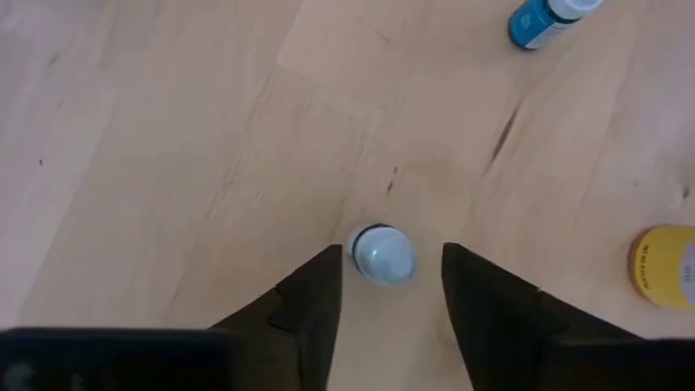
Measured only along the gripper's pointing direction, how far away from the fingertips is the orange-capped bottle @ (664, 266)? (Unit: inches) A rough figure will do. 1 inch
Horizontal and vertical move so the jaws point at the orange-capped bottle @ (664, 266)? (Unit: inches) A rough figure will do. right 4 inches; down 1 inch
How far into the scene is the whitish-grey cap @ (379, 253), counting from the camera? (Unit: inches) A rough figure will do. 5 inches
